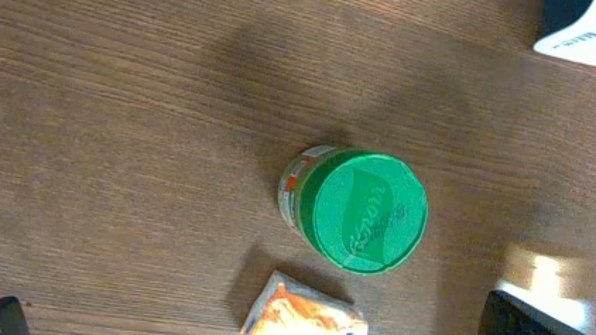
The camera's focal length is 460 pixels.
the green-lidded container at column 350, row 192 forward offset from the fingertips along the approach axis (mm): 138
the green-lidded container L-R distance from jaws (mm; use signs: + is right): 50
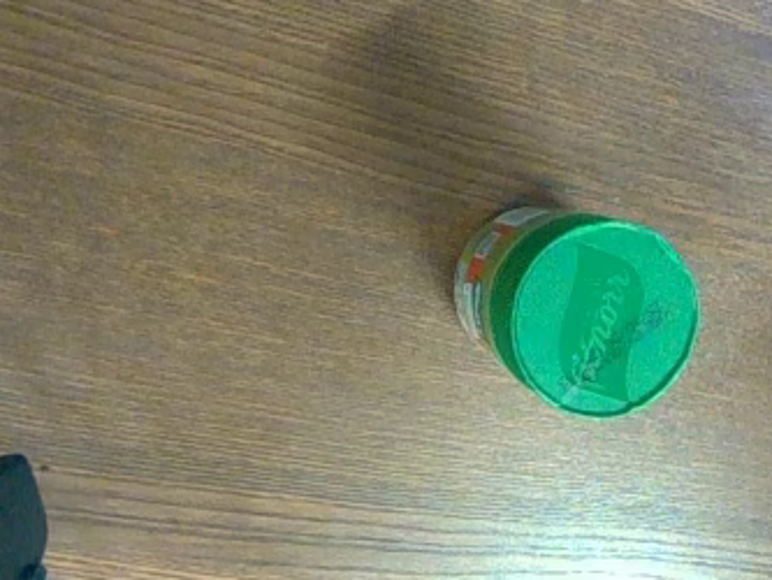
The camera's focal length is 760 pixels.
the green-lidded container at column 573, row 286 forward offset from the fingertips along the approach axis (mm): 138
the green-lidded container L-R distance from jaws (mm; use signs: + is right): 50
